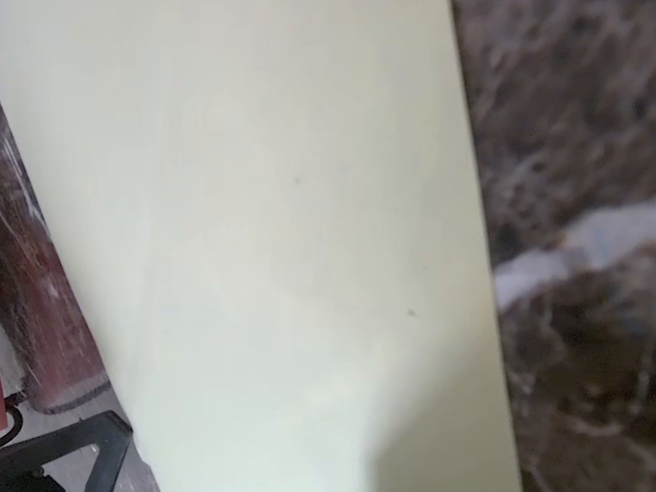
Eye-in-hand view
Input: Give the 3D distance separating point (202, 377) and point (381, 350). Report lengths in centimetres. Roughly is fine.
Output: roughly 7 cm
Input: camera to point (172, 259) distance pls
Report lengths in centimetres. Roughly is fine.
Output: Somewhere near 12 cm.
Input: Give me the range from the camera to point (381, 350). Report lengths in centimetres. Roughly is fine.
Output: The depth is 8 cm.
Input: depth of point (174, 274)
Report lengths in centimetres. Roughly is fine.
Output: The depth is 12 cm.
